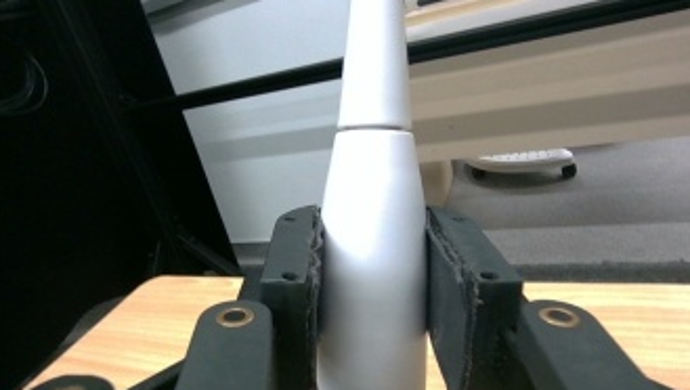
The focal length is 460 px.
I need to know if the handle located at 368,279 is closer than 18 cm to the camera.
yes
Determine the distance from the spot at 405,263 to the handle located at 368,279.
0.9 cm
Tell which is farther away: the spot at 657,248 or the spot at 403,269.
the spot at 657,248
The spot at 143,189 closer than 79 cm to the lens?
no
Is the spot at 493,200 or is the spot at 317,74 the farther one from the camera?
the spot at 493,200
